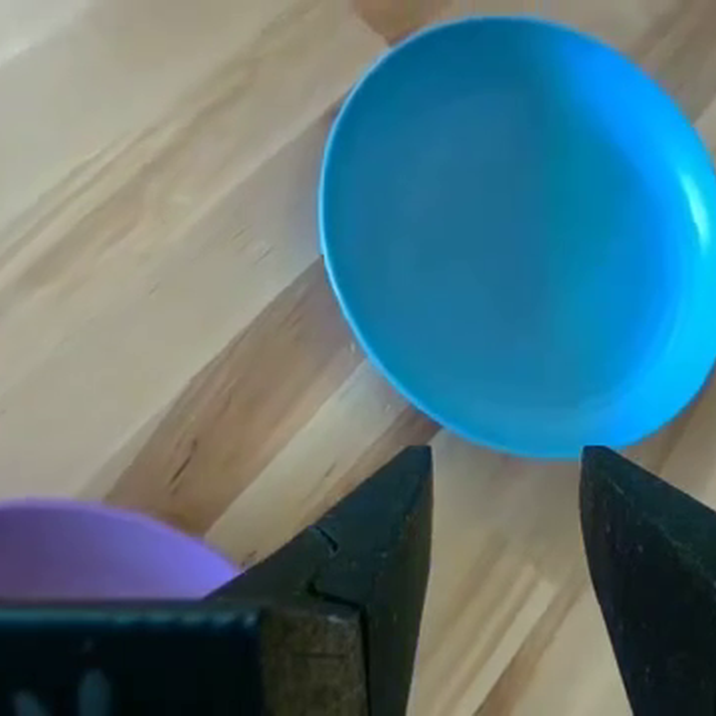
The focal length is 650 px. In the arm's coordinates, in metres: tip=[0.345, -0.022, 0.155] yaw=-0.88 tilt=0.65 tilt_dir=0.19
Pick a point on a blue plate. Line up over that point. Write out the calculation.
Blue plate: at (528, 231)
Spot straight below the gripper: (343, 493)
Gap right in the image ≈ 0.081 m
Gap up in the image ≈ 0.121 m
Image right, in the arm's axes = (cos(yaw), sin(yaw)) = (cos(-0.88), sin(-0.88)) = (0.637, -0.771)
Image up, in the arm's axes = (-sin(yaw), cos(yaw)) = (0.771, 0.637)
Move = gap right × image right + gap up × image up = 0.081 × (0.637, -0.771) + 0.121 × (0.771, 0.637) = (0.145, 0.015) m
Goal = tip + move = (0.345, -0.022) + (0.145, 0.015) = (0.490, -0.007) m
Distance to move = √(0.145² + 0.015²) = 0.146 m
Already lined up (within 0.02 m)? 0.146 ≥ 0.02, so no
